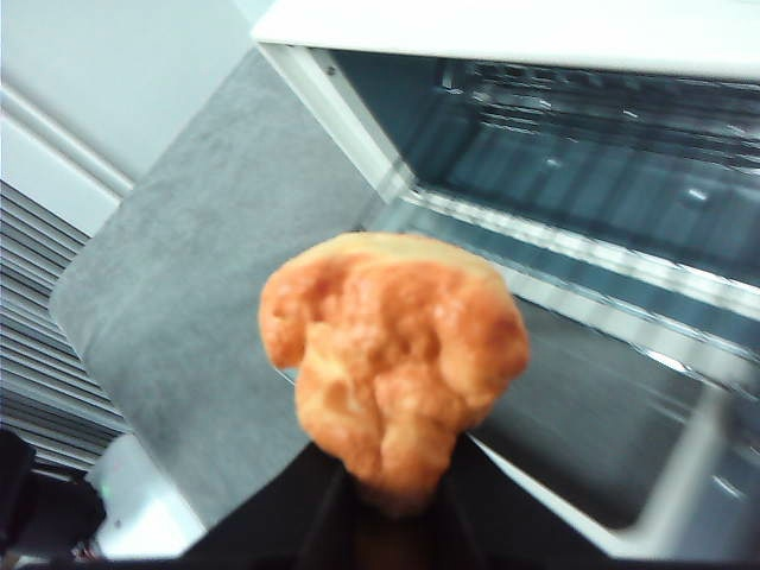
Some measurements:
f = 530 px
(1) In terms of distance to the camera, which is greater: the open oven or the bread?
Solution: the open oven
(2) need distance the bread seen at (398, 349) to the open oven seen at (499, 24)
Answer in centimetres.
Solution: 17.1cm
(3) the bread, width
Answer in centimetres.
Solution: 4.2cm
